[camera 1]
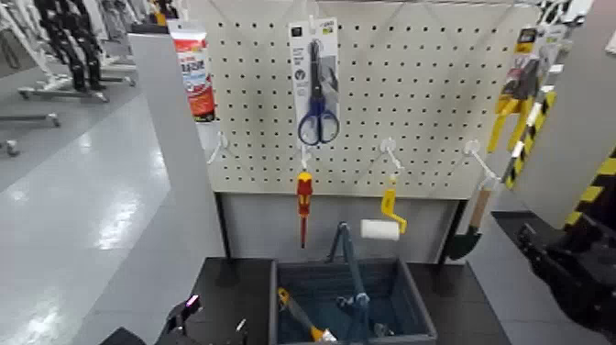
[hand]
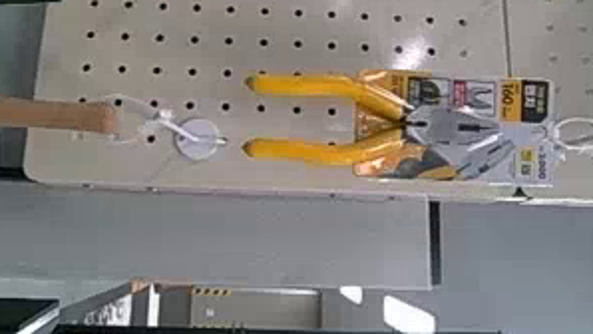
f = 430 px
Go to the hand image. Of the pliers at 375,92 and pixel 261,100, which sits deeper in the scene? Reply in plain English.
Of the pliers at 375,92 and pixel 261,100, the one with the larger depth is pixel 261,100.

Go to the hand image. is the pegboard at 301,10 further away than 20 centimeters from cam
yes

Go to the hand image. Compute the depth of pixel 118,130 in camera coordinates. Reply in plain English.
Pixel 118,130 has a depth from the camera of 33.3 centimeters.

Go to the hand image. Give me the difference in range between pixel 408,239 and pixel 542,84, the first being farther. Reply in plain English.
Subtracting the depth of pixel 542,84 from that of pixel 408,239 gives 8.2 centimeters.

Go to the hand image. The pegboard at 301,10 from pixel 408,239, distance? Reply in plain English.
In the real scene, the pegboard at 301,10 and pixel 408,239 are separated by 21.6 centimeters, point to point.

